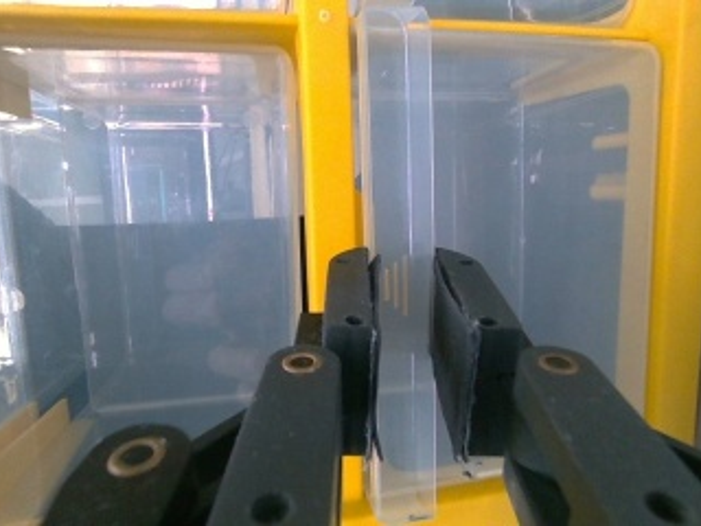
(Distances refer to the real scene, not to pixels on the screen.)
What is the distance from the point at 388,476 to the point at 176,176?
0.142 meters

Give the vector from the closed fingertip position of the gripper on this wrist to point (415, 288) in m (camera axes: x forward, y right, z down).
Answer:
(-0.023, 0.003, -0.003)

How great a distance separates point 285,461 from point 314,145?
0.077 meters

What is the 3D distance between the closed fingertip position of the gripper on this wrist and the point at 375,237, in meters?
0.026

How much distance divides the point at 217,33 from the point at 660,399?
150mm

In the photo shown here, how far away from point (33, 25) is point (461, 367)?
10.6 centimetres

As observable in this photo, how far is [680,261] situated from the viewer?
0.129m

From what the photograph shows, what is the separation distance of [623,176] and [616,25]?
41 millimetres

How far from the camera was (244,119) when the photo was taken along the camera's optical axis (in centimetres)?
18.7

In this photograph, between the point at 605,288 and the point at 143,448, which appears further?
the point at 605,288

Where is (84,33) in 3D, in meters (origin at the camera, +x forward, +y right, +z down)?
(0.087, -0.049, -0.042)

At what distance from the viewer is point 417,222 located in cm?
8.9

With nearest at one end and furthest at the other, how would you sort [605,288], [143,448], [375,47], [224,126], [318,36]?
[143,448] → [375,47] → [318,36] → [605,288] → [224,126]

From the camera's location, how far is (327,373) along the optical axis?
0.225ft

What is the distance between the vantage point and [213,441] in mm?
66

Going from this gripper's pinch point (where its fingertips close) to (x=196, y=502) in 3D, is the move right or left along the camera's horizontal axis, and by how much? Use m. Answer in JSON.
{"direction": "left", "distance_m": 0.030}

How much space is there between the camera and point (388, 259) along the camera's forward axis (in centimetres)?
9.1

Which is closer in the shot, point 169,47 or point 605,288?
point 169,47

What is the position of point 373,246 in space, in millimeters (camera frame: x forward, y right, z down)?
(92, 4, -3)

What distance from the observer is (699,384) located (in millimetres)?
147

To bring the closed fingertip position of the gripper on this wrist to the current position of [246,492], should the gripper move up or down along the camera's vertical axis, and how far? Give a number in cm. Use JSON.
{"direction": "down", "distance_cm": 1.7}

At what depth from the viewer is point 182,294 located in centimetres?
19.3

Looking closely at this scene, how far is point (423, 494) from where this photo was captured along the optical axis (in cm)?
9.5

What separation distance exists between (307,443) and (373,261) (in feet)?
0.140

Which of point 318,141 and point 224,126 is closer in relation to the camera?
point 318,141

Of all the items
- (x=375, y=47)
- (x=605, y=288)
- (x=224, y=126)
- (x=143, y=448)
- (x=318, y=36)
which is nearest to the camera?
(x=143, y=448)

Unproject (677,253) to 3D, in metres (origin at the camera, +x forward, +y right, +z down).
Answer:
(0.128, 0.089, -0.003)
